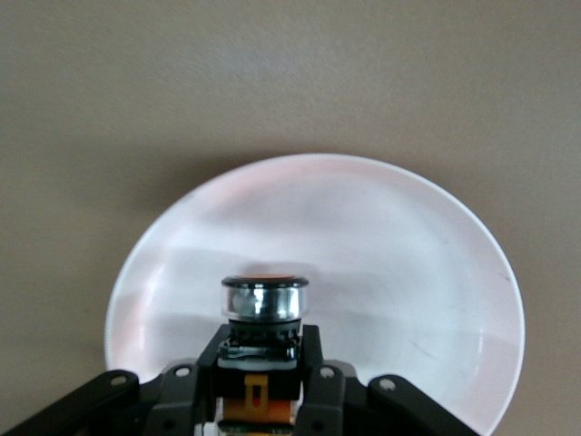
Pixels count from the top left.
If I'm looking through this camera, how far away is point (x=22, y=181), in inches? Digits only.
6.2
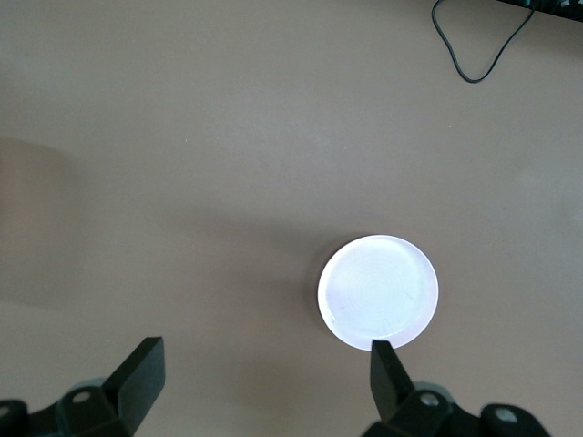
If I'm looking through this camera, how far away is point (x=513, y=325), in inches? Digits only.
22.2
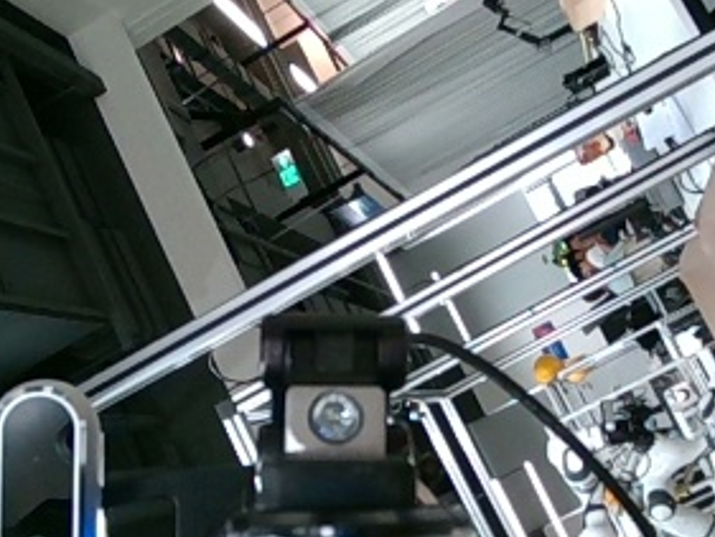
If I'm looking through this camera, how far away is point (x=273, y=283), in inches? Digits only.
56.8
